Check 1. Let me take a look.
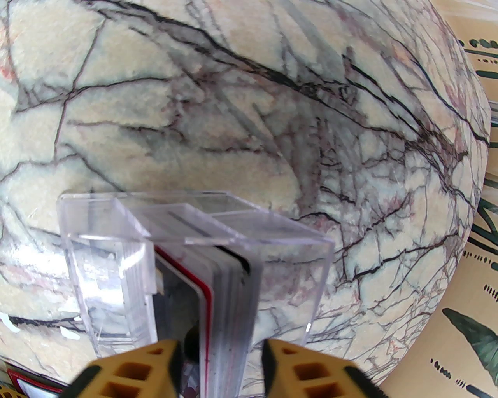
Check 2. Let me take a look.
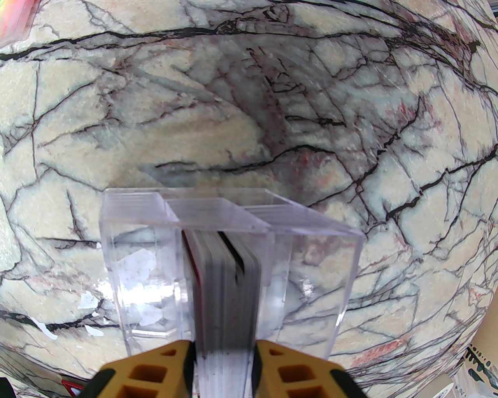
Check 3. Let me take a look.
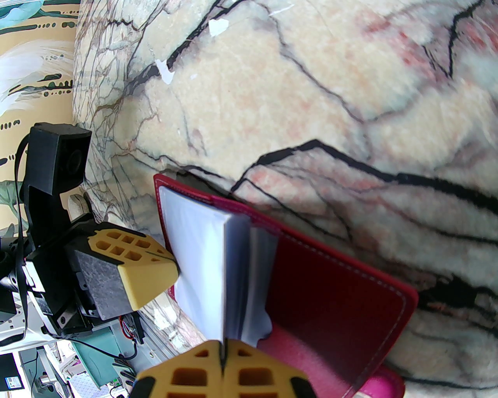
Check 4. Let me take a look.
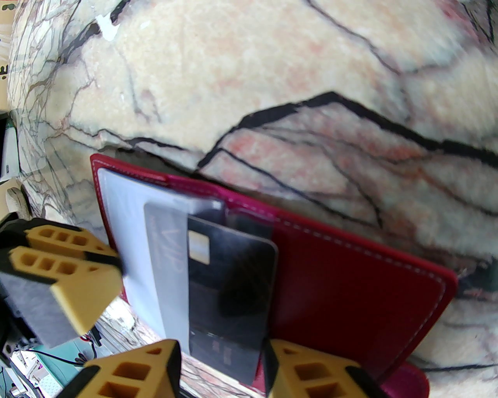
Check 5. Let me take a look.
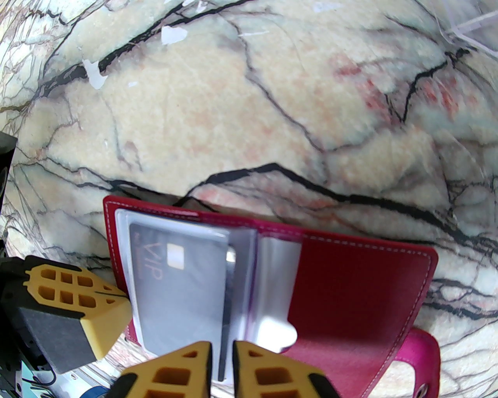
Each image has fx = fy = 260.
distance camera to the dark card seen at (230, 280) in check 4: 8.8 centimetres
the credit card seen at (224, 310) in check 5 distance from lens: 10.6 centimetres
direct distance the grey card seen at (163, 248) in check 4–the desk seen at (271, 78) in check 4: 7.5 centimetres
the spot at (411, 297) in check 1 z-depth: 26.0 centimetres
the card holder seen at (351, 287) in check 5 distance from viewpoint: 8.7 centimetres
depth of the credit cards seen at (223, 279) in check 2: 7.3 centimetres
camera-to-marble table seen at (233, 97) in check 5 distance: 9.7 centimetres
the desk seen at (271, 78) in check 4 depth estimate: 6.5 centimetres
